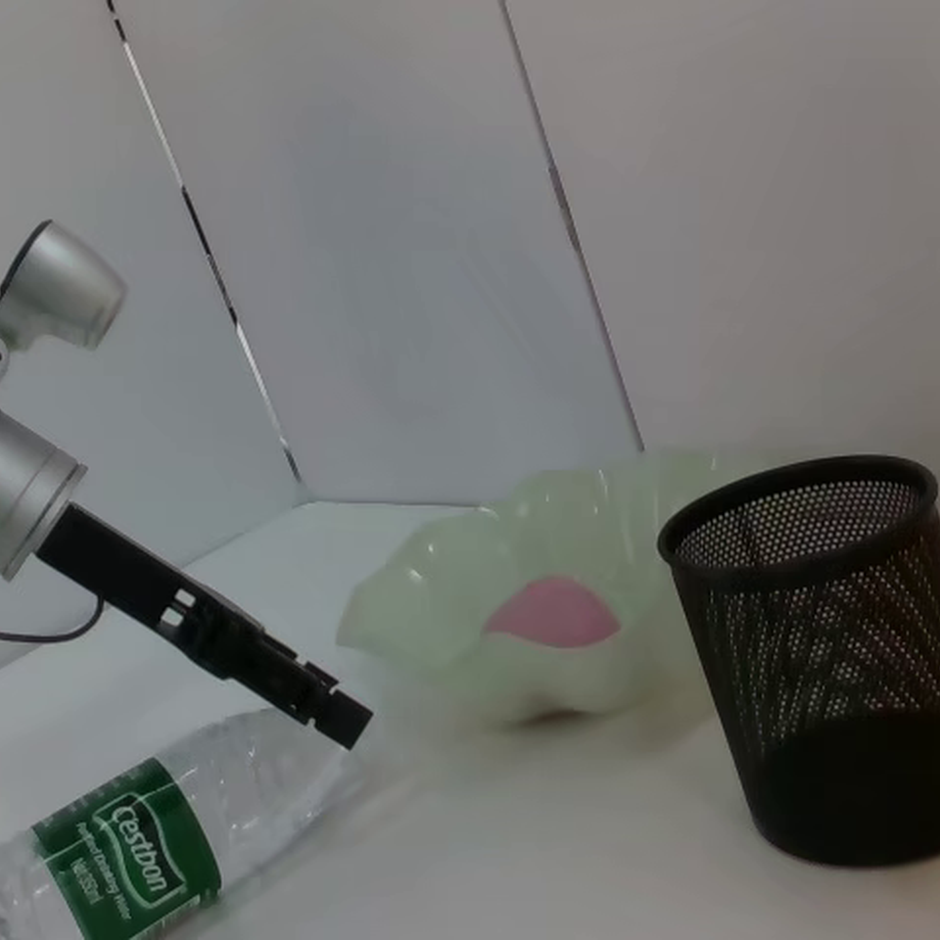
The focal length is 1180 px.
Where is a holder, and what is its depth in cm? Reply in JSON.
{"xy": [825, 664], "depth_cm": 35.0}
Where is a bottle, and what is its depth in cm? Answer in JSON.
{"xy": [157, 850], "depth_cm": 45.9}
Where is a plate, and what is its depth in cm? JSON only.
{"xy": [422, 590], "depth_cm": 61.4}
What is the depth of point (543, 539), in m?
0.647
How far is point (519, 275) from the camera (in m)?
0.709
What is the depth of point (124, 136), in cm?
94.5
